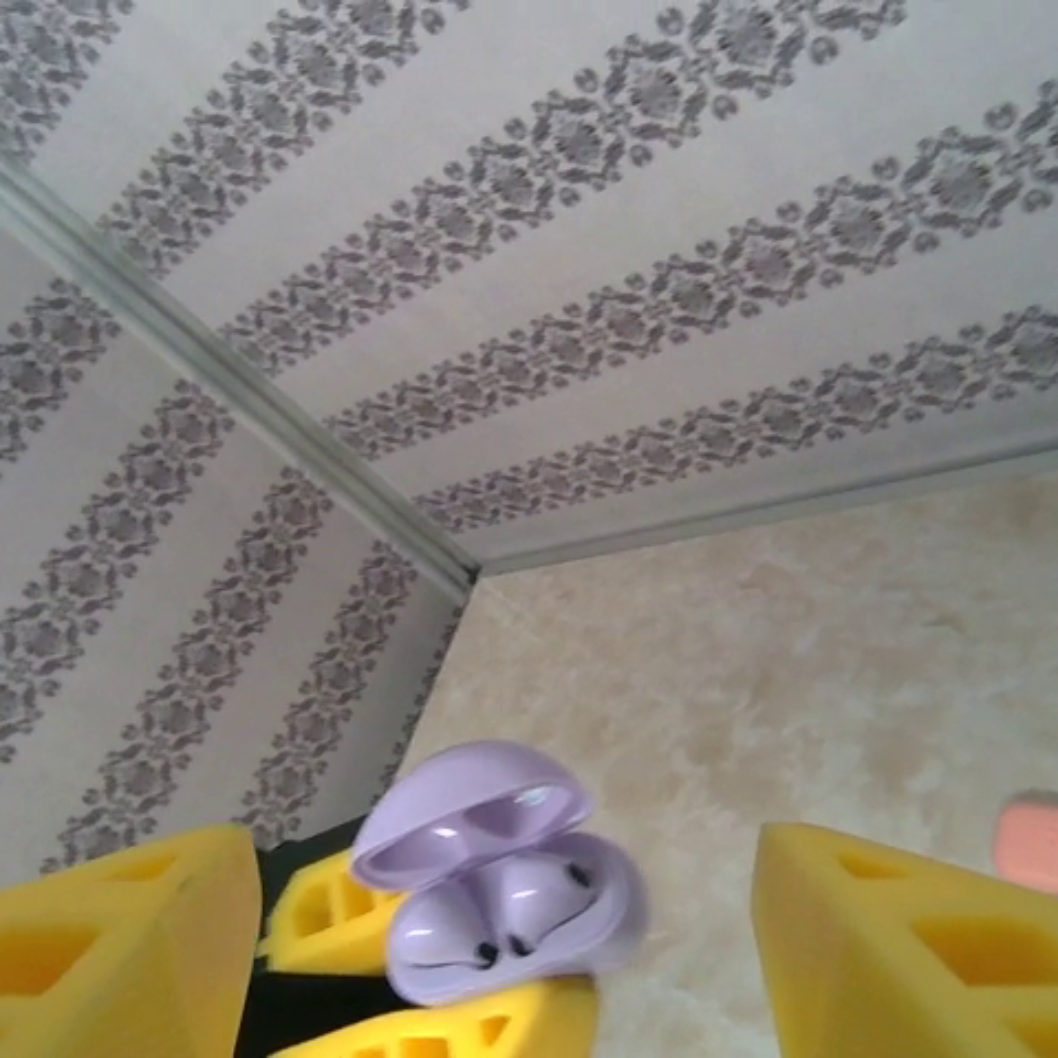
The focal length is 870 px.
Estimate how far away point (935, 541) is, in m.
0.600
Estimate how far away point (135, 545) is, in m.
0.785
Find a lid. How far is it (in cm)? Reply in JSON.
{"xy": [479, 803], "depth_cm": 15.3}
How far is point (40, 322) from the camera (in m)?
0.754
